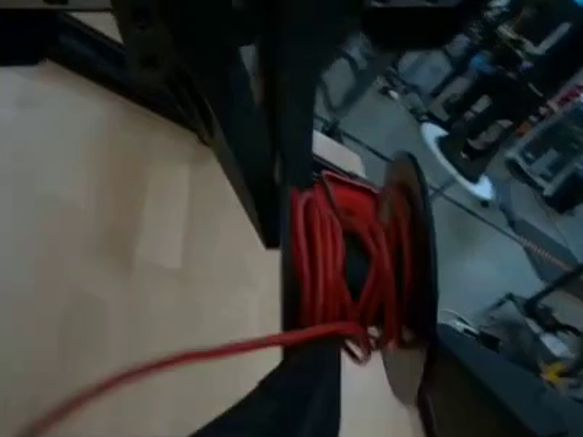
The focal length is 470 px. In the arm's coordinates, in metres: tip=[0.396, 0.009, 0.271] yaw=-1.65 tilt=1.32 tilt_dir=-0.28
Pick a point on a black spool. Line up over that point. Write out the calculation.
Black spool: at (402, 269)
Where the gripper would land: (386, 343)
Offset right in the picture: about -0.004 m
Offset up in the picture: about 0.013 m
Picture right, in the arm's axes = (cos(yaw), sin(yaw)) = (cos(-1.65), sin(-1.65)) = (-0.079, -0.997)
Picture up, in the arm's axes = (-sin(yaw), cos(yaw)) = (0.997, -0.079)
Move = offset right * picture right + offset up * picture up = -0.004 * (-0.079, -0.997) + 0.013 * (0.997, -0.079) = (0.013, 0.003) m
Target = tip + move = (0.396, 0.009) + (0.013, 0.003) = (0.409, 0.012) m
Length of the move = sqrt(0.013^2 + 0.003^2) = 0.013 m
Lined up already (within 0.02 m)? 0.013 < 0.02, so yes
